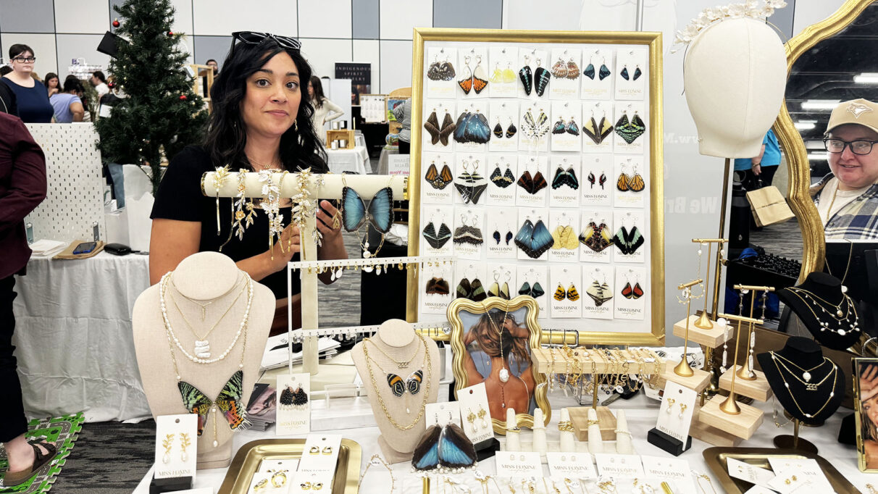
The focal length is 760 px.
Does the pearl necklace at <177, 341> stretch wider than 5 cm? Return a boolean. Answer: true
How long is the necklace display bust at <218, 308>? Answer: 31.9 cm
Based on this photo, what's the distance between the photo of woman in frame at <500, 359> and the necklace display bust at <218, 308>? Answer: 45.4 cm
